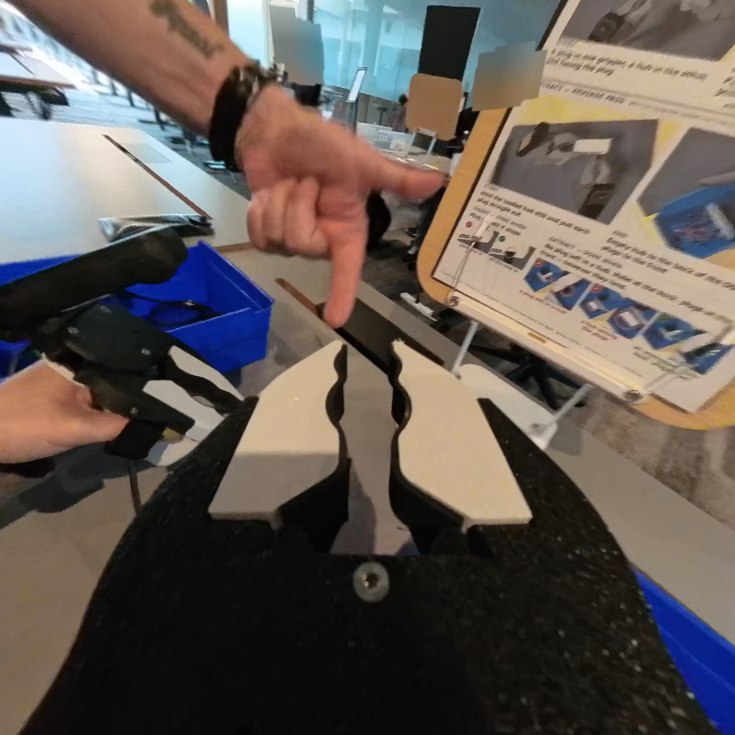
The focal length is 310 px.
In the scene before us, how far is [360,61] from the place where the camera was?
4.082 metres

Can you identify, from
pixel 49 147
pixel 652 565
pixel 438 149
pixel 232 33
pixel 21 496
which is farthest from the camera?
pixel 232 33

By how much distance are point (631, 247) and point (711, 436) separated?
2.120m

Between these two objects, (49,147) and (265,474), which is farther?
(49,147)

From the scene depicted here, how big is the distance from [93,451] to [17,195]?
77.3cm

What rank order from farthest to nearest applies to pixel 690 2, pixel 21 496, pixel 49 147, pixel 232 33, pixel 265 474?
pixel 232 33, pixel 49 147, pixel 21 496, pixel 690 2, pixel 265 474

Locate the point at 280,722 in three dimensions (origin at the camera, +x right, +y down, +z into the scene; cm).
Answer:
(-1.1, 4.3, 3.7)

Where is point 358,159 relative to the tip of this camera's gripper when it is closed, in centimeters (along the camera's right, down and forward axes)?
(-0.6, -11.7, 4.5)

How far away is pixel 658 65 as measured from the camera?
0.246 metres

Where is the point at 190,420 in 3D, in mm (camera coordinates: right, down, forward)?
(-128, 39, 224)

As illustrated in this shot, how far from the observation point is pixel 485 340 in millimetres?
1911

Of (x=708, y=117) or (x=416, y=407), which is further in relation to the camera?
(x=708, y=117)

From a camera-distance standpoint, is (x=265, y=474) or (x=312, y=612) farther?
(x=265, y=474)

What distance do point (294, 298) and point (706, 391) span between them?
57.4cm

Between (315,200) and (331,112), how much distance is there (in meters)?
5.797

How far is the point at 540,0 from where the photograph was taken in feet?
8.933

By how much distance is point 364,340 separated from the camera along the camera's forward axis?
54.5cm

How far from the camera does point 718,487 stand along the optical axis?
53.74 inches

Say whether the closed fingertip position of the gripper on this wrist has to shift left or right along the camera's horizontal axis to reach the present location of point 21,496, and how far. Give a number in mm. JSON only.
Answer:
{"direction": "left", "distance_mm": 316}

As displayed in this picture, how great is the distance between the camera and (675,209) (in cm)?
25.4

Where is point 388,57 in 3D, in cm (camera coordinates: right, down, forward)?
(25.9, -384.4, 382.1)

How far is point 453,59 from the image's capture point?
56.64 inches

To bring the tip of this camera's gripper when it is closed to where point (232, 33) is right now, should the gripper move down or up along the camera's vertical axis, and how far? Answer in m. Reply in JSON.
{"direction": "up", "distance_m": 5.165}

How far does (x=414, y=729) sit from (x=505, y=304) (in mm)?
357

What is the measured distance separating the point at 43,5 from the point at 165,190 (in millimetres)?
841

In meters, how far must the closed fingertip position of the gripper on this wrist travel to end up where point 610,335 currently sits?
0.278

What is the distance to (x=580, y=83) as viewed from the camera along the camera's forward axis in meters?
0.272
